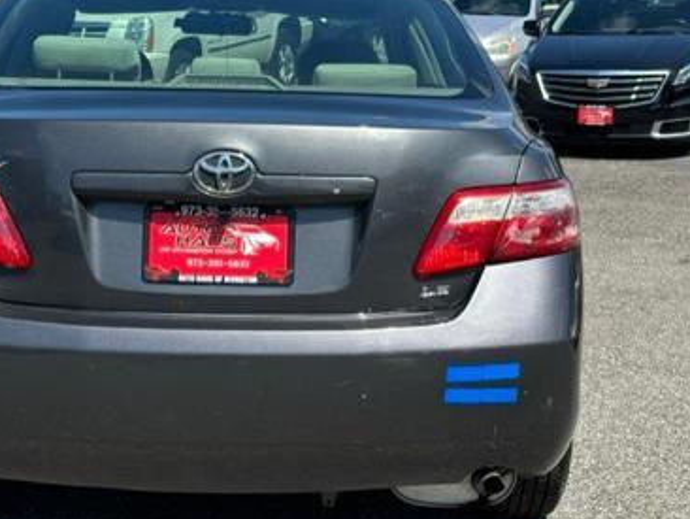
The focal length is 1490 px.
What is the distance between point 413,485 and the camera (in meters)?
3.76

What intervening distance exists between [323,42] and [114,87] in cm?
82

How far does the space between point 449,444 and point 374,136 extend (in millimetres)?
766

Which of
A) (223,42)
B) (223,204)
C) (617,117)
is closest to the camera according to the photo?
(223,204)

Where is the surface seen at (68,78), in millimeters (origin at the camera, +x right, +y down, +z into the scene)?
(-772, -507, 4134)

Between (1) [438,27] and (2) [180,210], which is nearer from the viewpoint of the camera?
(2) [180,210]

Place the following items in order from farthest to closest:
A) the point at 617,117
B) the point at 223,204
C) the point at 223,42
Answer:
1. the point at 617,117
2. the point at 223,42
3. the point at 223,204

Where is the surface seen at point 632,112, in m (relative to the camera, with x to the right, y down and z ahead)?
(2.54, -1.30, 13.39)

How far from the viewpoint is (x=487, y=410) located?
363 cm

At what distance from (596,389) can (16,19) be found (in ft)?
9.36

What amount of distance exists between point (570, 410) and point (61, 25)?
193cm

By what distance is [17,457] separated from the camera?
358 centimetres

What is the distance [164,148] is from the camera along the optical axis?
3.50m

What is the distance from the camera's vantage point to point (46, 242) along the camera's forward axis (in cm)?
352

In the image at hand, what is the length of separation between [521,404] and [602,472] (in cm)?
152

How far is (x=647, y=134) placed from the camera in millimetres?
13415

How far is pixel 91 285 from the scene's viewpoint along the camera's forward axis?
353 cm

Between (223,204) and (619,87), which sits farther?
(619,87)

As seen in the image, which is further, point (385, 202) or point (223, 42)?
point (223, 42)

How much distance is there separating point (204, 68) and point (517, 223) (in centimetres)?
110

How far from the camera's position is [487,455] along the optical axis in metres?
3.71

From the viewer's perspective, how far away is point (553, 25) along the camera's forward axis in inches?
598

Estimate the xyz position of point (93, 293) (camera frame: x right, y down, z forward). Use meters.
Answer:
(-0.60, 0.08, 3.53)
